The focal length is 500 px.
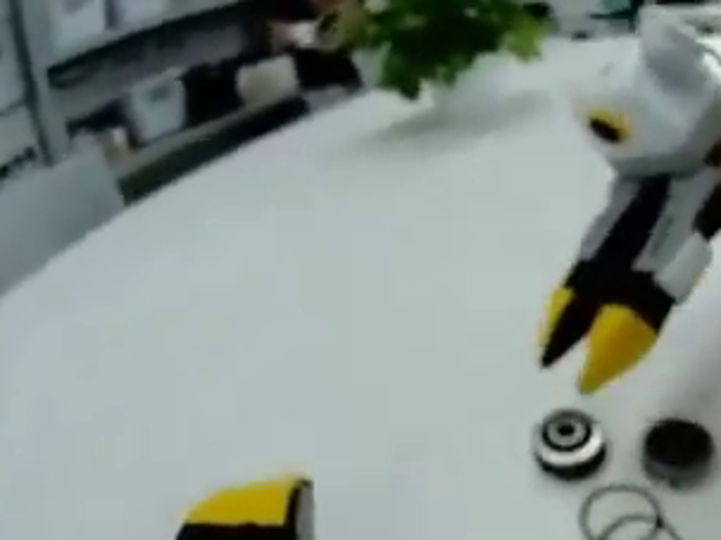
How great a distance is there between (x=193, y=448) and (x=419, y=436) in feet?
0.618

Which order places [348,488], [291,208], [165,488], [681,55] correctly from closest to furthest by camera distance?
1. [681,55]
2. [348,488]
3. [165,488]
4. [291,208]

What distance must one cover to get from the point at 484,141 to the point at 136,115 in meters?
1.899

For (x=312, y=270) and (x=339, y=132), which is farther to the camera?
(x=339, y=132)

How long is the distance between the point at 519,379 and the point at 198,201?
2.622 feet

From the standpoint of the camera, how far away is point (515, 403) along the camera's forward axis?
0.320 metres

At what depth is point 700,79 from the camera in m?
0.197

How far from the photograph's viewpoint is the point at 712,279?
34.7 centimetres

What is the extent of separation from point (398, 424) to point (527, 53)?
78.5cm

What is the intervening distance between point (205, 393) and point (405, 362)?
7.42 inches

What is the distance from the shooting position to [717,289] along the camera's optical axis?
337mm

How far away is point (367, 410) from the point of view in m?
0.361

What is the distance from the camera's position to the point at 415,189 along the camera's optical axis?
0.700 m

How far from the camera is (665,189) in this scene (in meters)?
0.246

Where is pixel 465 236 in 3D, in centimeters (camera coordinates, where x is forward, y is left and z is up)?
(53.8, -11.3, 3.6)

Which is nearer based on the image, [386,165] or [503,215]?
[503,215]

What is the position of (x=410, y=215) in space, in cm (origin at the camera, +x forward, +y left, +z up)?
(62.4, -6.1, 6.8)

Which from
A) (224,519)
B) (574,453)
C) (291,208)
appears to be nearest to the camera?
(224,519)

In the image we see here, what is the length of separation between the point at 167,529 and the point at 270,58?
2.625 metres

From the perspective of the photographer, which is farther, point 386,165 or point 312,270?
point 386,165

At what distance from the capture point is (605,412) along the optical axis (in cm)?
28.5

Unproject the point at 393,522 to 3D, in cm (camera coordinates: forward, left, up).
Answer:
(27.4, -1.1, -14.8)

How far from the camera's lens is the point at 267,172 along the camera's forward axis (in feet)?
3.296
